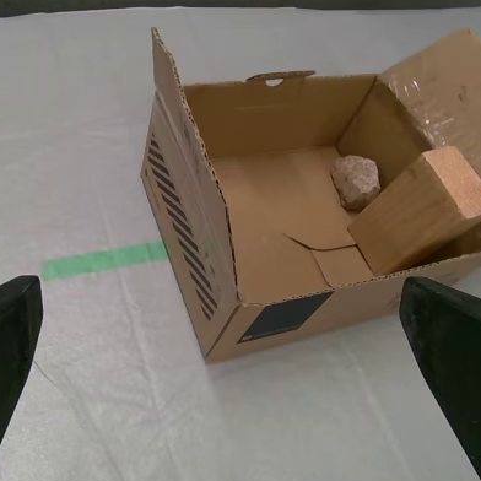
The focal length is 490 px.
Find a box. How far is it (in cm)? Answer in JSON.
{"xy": [273, 271], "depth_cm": 43.7}
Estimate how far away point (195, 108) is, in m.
0.435
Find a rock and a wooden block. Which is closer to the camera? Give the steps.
Rock: pixel (355, 173), depth ≈ 48.3 cm
Wooden block: pixel (439, 198), depth ≈ 36.4 cm
Compare the depths: 36.4 < 48.3
Closer: wooden block
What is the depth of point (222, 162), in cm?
50.3
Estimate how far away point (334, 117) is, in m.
0.501
